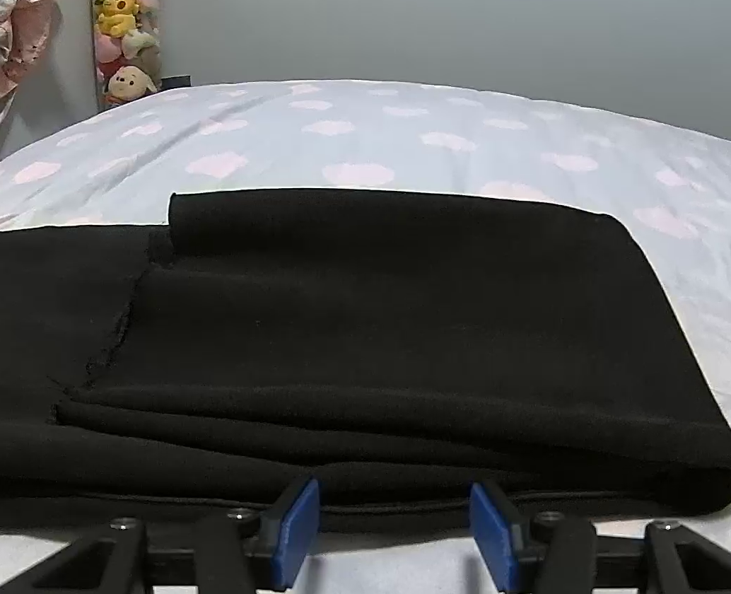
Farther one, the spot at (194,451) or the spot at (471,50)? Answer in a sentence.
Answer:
The spot at (471,50) lies farther out.
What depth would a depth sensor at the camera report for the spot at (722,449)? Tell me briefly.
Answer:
Roughly 16.5 cm.
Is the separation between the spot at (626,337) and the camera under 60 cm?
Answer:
Yes
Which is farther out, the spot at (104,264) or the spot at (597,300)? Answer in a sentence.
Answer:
The more distant is the spot at (104,264).
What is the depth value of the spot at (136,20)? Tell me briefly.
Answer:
About 164.2 cm from the camera.
